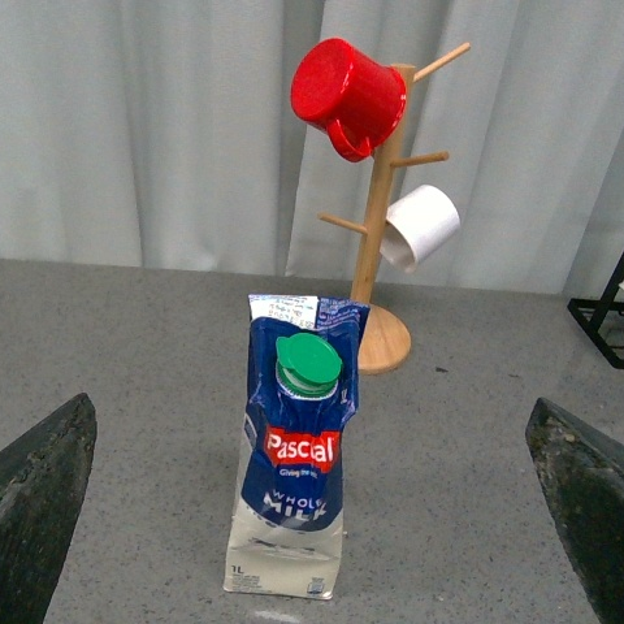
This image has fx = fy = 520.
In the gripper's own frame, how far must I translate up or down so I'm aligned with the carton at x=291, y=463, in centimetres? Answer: down: 11.9
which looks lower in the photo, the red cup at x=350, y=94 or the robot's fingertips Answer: the robot's fingertips
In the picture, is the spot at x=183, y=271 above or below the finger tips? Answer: above
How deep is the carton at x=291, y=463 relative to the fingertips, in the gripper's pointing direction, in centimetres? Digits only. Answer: 10.4
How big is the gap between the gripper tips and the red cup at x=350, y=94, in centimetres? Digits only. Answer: 34.9
